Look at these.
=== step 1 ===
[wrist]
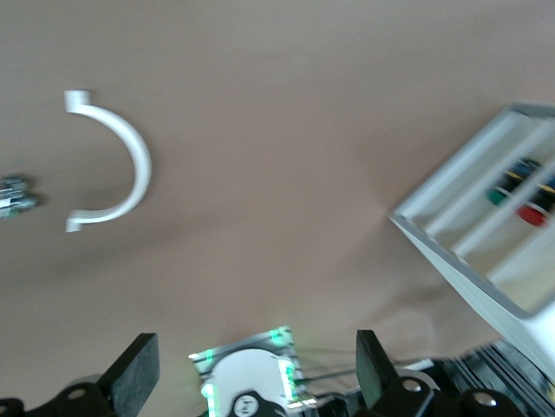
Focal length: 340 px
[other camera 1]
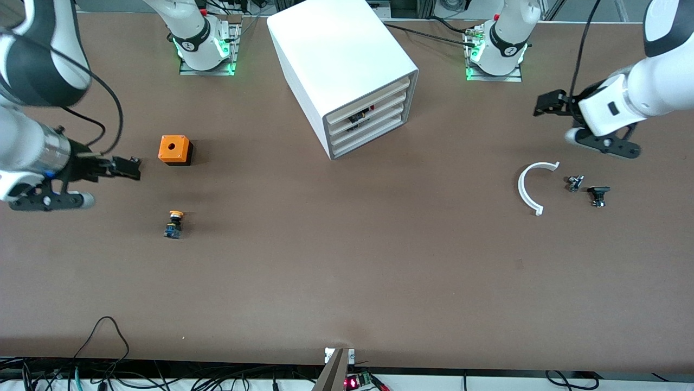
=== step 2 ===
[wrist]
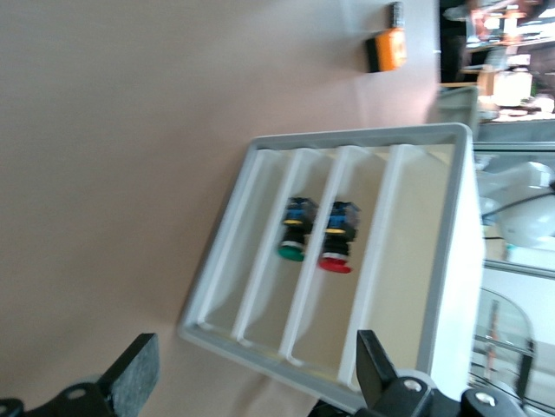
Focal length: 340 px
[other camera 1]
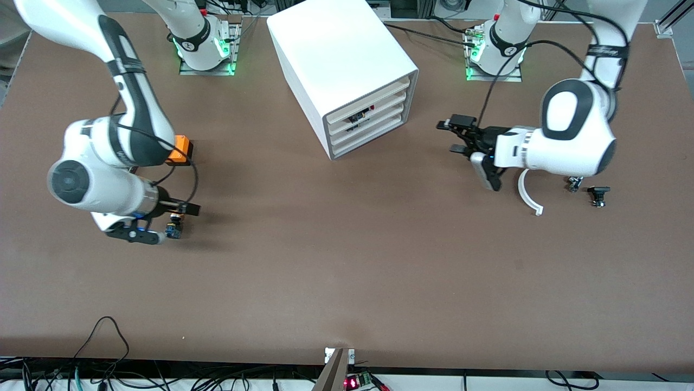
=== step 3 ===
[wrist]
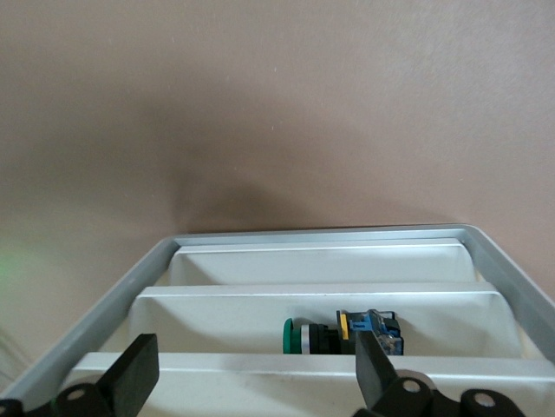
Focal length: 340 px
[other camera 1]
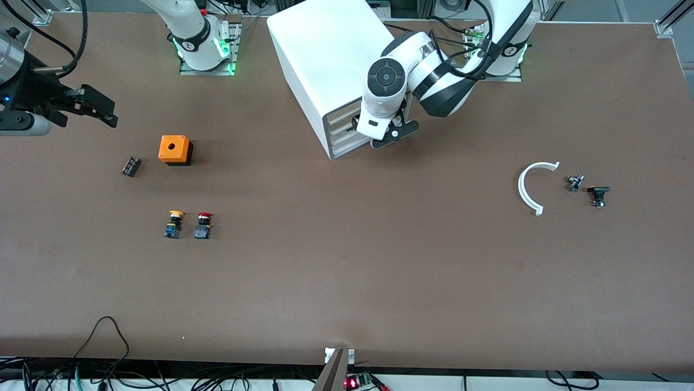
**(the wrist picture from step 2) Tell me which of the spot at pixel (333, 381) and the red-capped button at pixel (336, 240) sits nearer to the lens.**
the spot at pixel (333, 381)

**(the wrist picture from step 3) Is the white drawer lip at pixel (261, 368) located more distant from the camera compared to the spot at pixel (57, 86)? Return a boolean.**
false

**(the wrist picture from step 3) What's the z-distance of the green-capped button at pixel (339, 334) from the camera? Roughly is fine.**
about 0.22 meters

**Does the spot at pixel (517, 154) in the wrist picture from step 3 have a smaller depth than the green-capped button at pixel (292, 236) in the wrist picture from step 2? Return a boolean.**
true

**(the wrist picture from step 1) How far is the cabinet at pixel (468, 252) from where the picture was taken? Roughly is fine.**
about 0.46 meters

